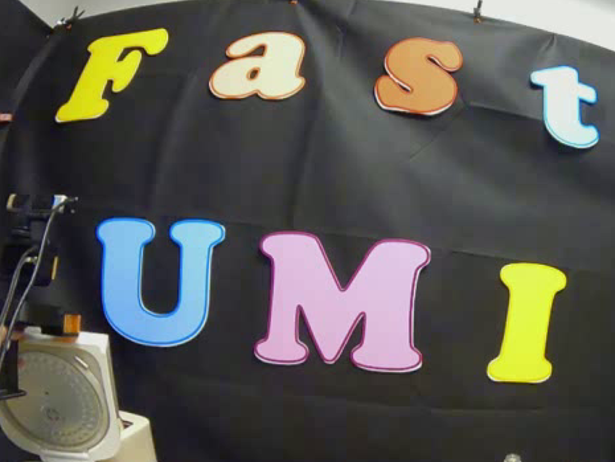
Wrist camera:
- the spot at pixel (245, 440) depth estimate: 86.4cm.
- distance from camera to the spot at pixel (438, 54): 94.2cm.
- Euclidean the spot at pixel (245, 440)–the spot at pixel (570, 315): 81.9cm.
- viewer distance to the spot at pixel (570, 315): 79.1cm.
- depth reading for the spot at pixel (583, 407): 74.6cm.
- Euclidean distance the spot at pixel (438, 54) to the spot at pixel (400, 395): 91.2cm.
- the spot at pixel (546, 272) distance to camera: 81.8cm.
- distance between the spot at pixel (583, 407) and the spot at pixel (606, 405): 6.8cm.
